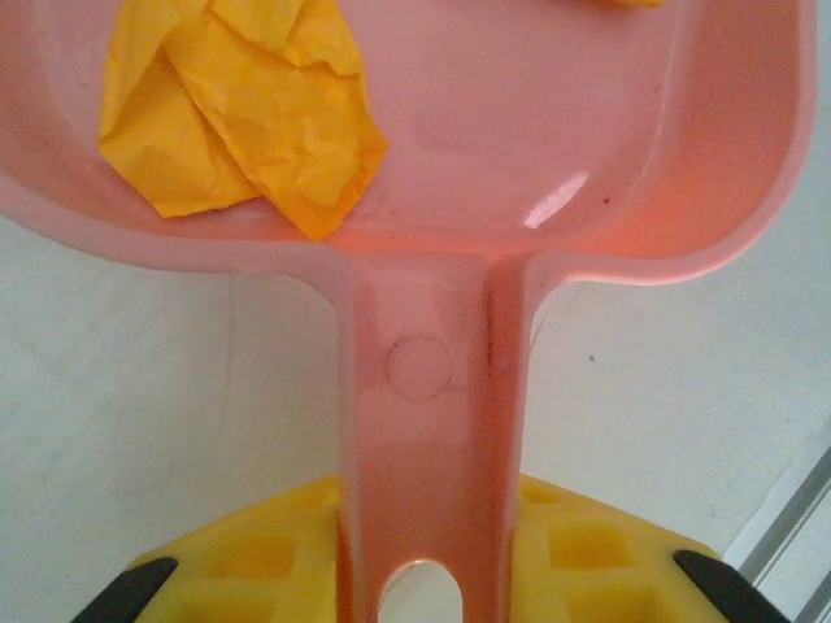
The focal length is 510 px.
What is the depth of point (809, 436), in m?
0.143
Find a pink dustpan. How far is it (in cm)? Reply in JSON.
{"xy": [578, 139], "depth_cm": 11.2}
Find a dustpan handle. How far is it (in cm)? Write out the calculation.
Position in the image: (434, 347)
Endpoints: (432, 559), (436, 256)
Size in pixels = sqrt((436 - 432)^2 + (559 - 256)^2) = 303 px
Physical size: about 4.5 cm
Distance from the camera = focal length * physical size / size in pixels = 510 * 4.5 / 303 = 7.6 cm
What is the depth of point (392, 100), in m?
0.102
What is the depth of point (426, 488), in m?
0.075
